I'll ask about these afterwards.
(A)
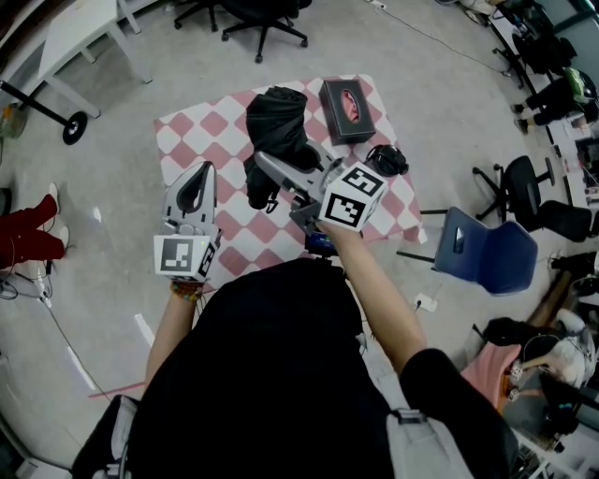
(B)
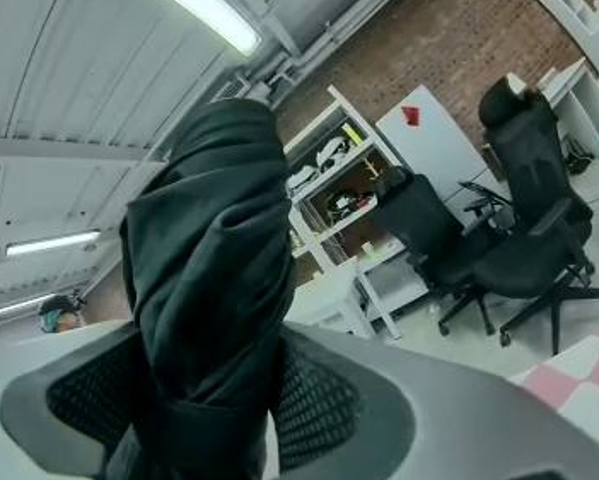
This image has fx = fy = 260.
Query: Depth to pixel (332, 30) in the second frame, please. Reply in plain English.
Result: 214cm or so.
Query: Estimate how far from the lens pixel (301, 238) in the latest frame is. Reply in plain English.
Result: It's about 259cm away.
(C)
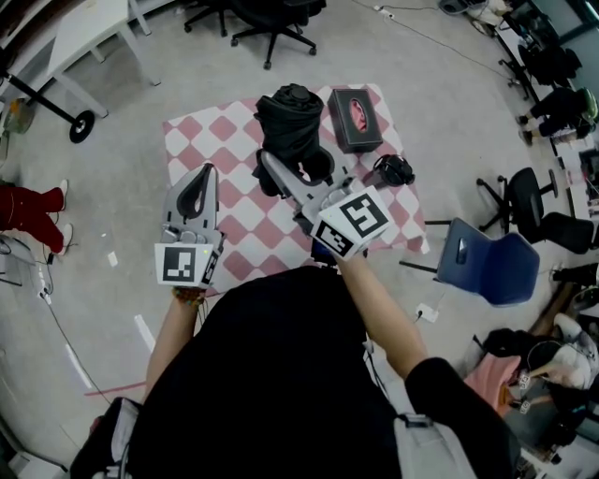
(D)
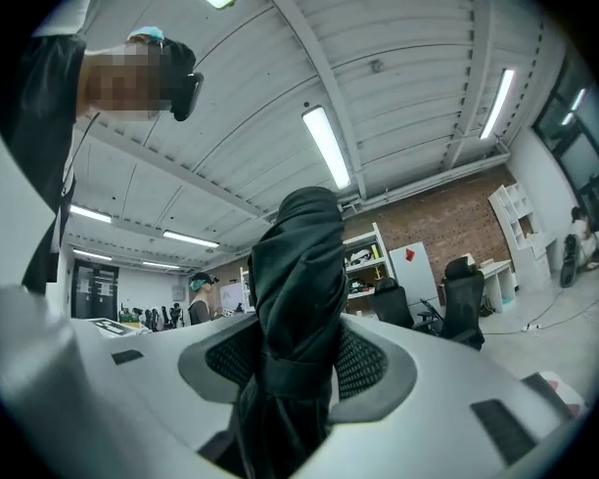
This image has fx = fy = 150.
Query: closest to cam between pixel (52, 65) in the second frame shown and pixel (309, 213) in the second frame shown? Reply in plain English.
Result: Pixel (52, 65) in the second frame shown is closest.
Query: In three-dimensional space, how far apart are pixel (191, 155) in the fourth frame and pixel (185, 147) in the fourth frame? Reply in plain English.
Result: roughly 12cm
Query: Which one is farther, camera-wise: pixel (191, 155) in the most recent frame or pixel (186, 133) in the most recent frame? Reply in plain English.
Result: Pixel (191, 155) in the most recent frame, I'd say.
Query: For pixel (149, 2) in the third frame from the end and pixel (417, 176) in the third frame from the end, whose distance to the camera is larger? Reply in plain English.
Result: I'd go with pixel (417, 176) in the third frame from the end.
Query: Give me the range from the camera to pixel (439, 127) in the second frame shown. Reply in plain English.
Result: 200cm, roughly.
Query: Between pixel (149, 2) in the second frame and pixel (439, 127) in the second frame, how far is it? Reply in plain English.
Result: Looks like 236cm.
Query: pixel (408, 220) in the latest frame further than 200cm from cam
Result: Yep
